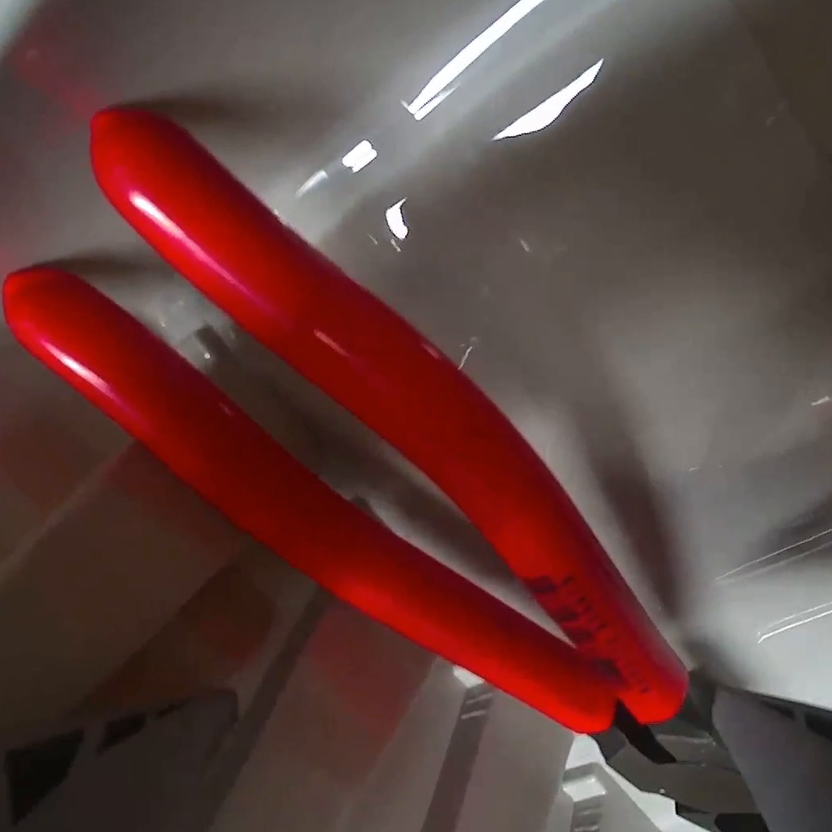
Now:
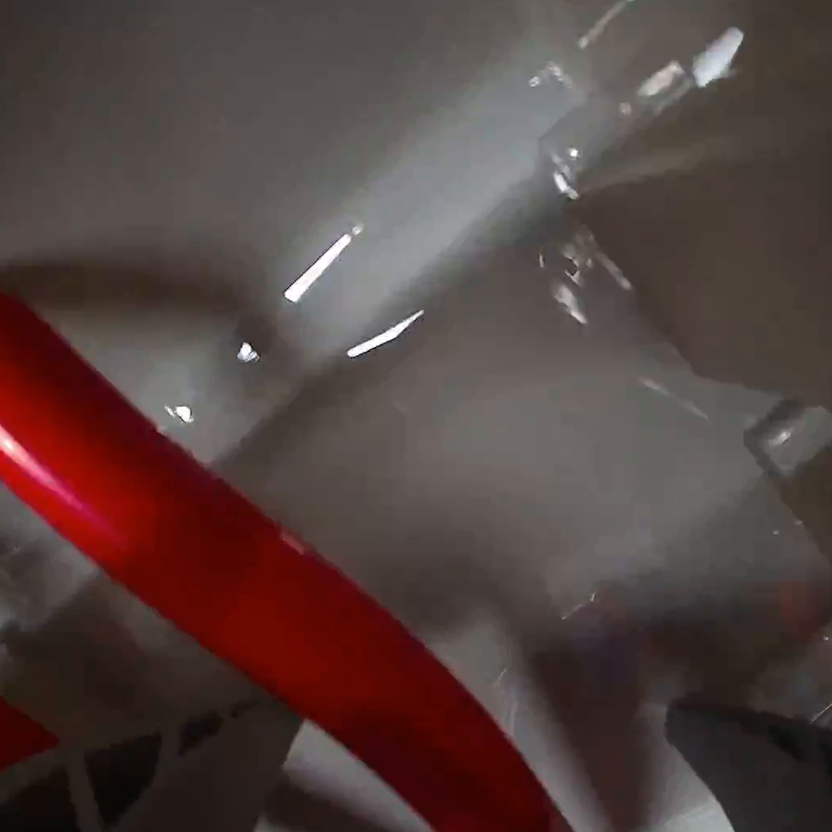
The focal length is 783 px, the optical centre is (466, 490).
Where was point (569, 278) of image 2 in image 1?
moved
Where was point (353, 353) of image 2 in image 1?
moved
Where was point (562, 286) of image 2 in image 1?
moved
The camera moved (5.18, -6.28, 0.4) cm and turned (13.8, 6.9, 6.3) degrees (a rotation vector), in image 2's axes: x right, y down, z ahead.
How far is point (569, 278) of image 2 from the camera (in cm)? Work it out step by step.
In image 1: it moved, so can't triangulate
Depth by eye ~ 9.6 cm
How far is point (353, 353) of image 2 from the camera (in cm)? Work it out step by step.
In image 1: it moved, so can't triangulate
Depth by eye ~ 10.1 cm
